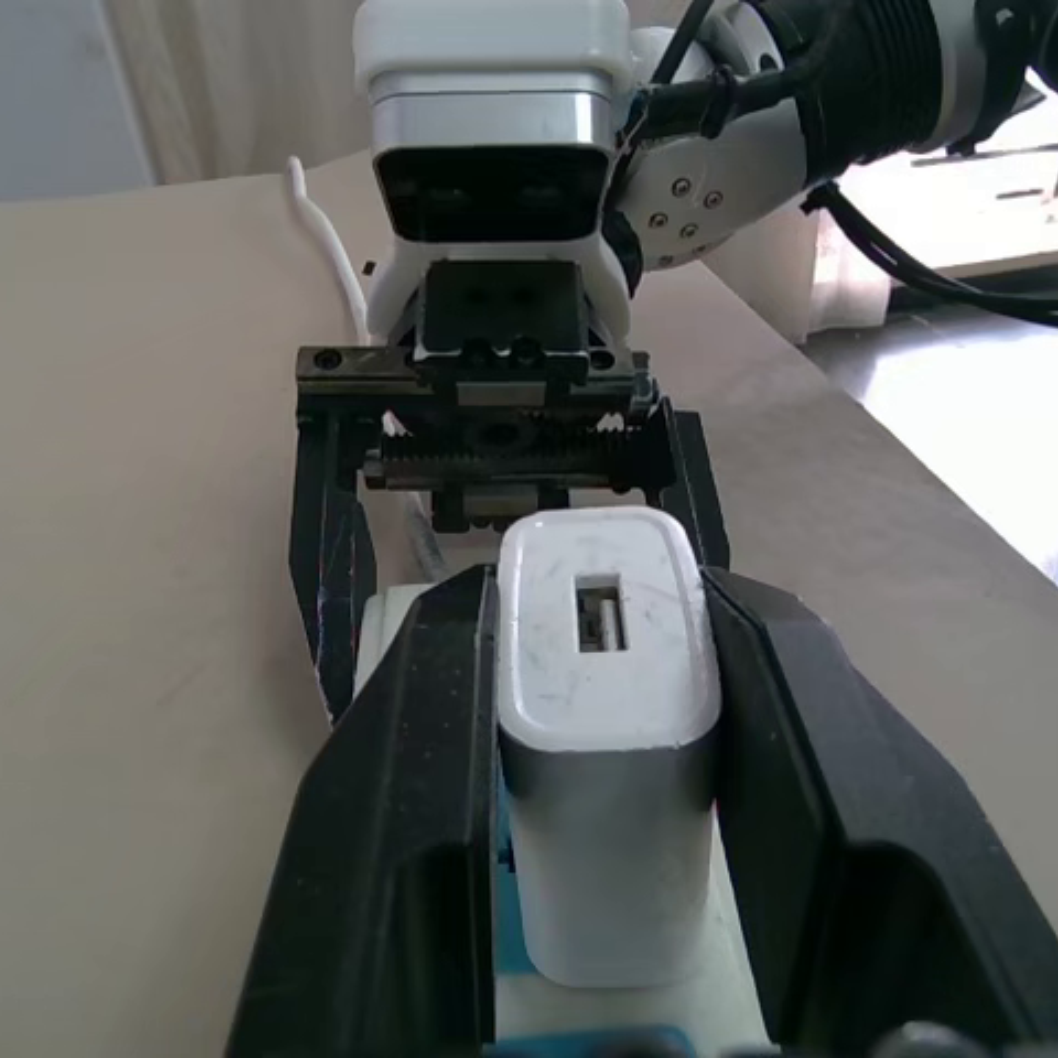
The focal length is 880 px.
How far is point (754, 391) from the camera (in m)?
0.289
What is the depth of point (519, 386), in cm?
18.2
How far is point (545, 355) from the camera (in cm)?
17.7
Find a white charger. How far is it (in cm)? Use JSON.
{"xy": [607, 772], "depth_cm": 8.4}
